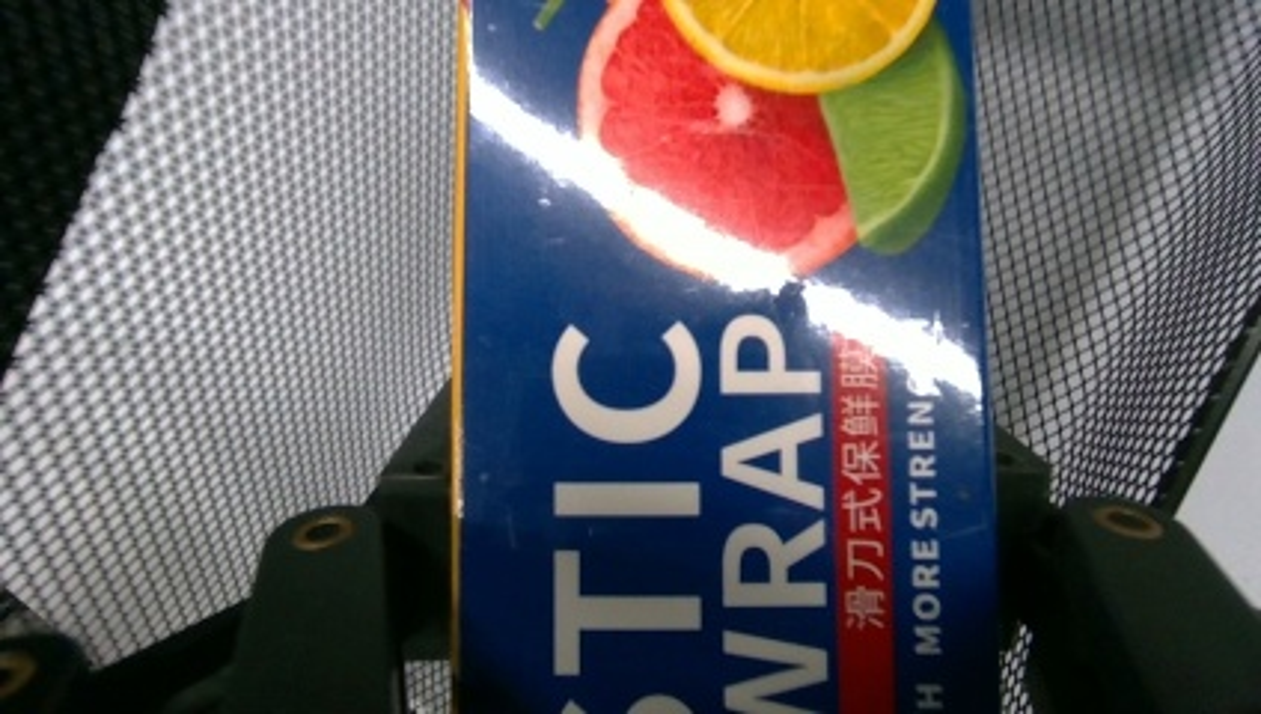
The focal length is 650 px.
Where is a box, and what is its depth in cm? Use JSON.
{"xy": [724, 468], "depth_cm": 5.6}
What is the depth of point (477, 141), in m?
0.059
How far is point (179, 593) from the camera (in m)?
0.234
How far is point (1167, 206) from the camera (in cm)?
16.1
